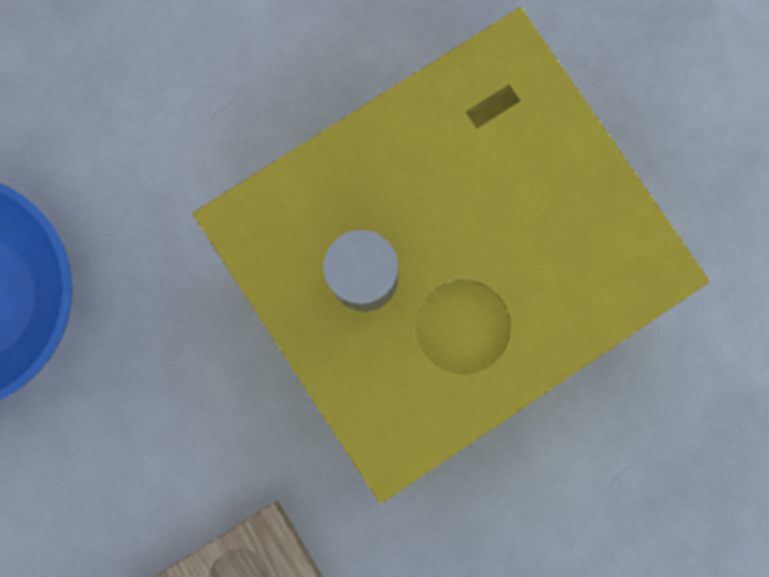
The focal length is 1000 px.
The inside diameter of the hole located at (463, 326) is 2.9 centimetres.
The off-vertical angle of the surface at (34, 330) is 56 degrees.
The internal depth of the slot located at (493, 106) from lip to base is 0.8 centimetres.
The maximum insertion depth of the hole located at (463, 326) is 0.4 centimetres.
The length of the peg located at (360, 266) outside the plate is 2.5 centimetres.
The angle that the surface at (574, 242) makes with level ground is 0 degrees.
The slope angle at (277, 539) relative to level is 0 degrees.
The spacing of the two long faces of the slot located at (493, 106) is 0.7 centimetres.
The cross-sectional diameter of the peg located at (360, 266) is 2.1 centimetres.
